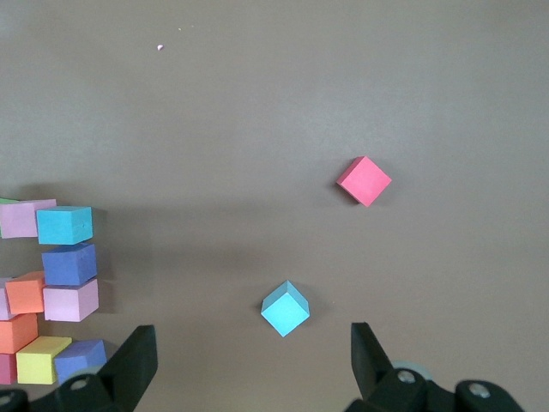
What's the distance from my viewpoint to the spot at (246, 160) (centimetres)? About 59.4 cm
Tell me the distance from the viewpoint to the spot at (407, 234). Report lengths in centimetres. About 60.1 cm
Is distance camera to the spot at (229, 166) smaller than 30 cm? No
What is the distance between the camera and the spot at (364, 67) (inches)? About 22.3 in
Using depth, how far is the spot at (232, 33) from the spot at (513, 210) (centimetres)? About 58.4 cm
